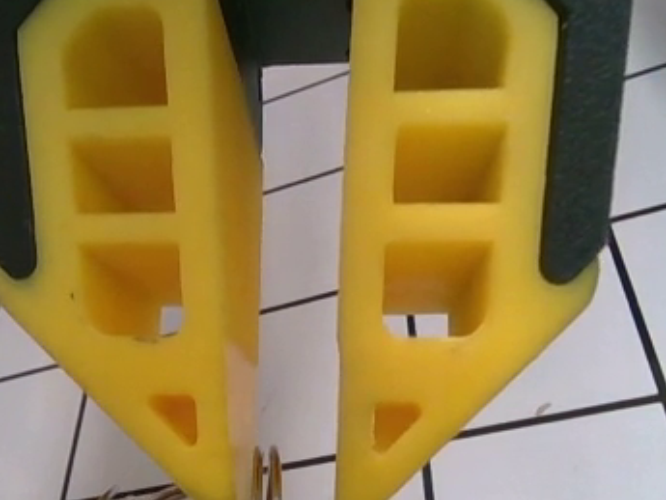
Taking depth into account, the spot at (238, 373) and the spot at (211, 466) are 1.2 cm apart.
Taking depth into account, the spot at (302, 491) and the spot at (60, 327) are 28.7 cm apart.
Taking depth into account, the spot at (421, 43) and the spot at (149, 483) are 34.5 cm apart.
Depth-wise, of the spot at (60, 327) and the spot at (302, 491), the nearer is the spot at (60, 327).
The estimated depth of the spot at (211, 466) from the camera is 8.1 cm.
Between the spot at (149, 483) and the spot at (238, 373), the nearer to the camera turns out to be the spot at (238, 373).
